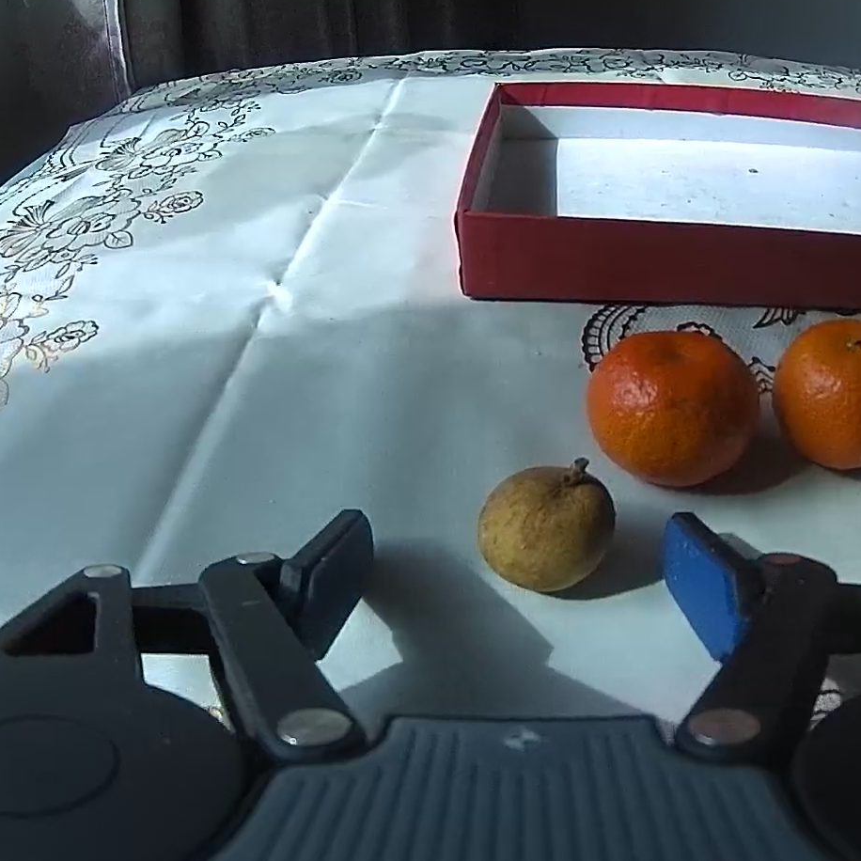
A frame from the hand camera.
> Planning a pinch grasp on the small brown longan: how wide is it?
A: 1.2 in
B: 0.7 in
A
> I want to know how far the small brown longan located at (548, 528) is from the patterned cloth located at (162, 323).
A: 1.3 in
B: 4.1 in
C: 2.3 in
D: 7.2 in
D
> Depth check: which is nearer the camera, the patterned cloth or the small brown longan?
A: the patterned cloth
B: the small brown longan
B
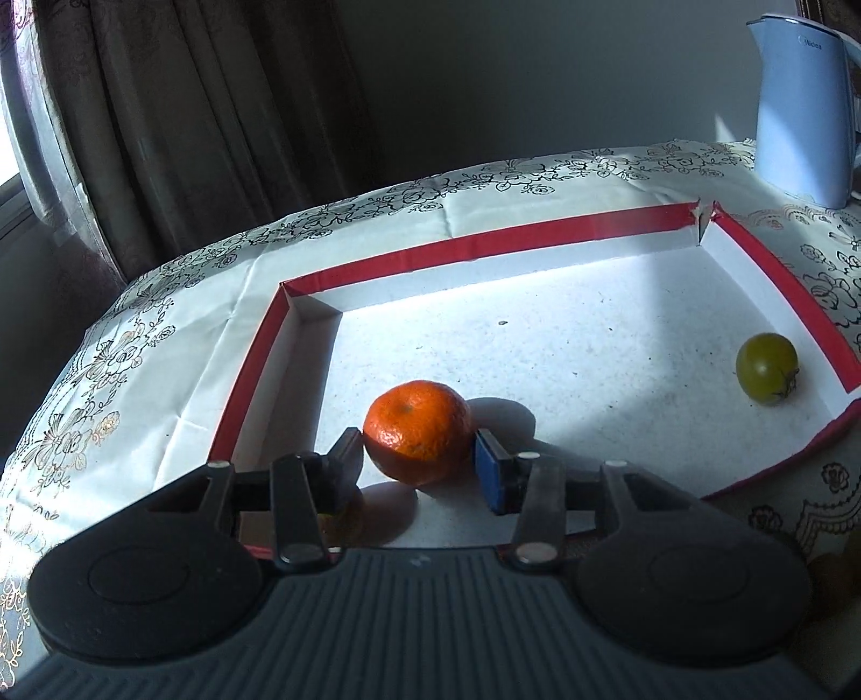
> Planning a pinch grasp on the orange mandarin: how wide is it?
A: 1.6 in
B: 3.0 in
A
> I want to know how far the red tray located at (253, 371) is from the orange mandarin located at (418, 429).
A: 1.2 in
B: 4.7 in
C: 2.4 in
B
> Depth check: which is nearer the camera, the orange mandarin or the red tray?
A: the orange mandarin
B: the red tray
A
